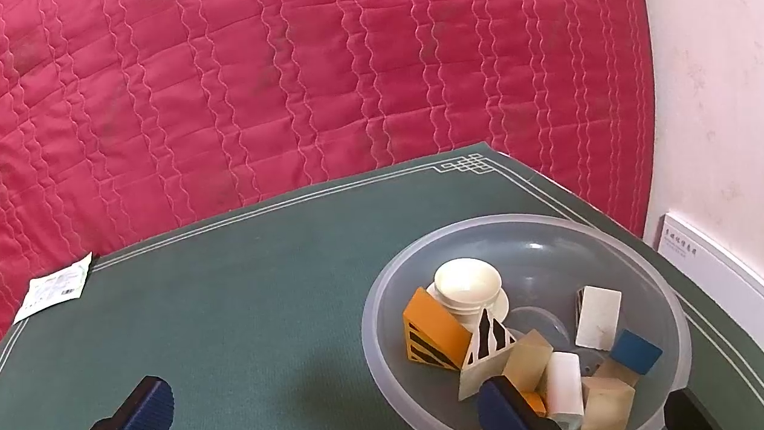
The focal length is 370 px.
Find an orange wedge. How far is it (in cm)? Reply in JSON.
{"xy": [431, 332], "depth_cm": 21.5}
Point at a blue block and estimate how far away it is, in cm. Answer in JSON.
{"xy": [634, 352], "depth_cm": 15.8}
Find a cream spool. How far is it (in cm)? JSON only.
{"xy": [467, 283], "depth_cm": 24.9}
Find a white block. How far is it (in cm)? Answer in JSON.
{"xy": [596, 317], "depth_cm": 20.1}
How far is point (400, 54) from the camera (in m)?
0.445
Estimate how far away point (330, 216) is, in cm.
43.3
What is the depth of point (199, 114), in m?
0.448
